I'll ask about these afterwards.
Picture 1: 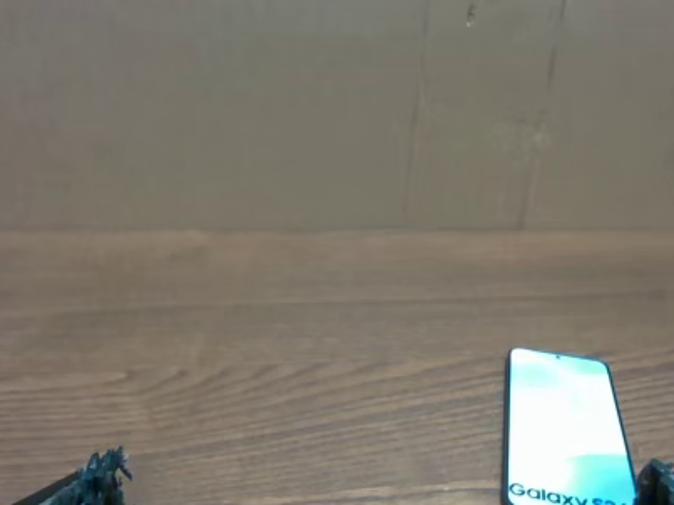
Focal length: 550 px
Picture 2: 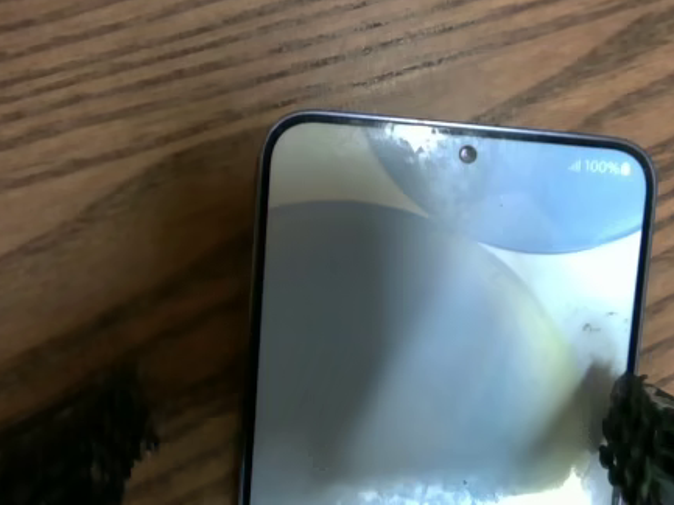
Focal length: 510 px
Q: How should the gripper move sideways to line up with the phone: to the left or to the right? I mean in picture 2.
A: Right
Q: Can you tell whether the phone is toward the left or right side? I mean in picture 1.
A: Right
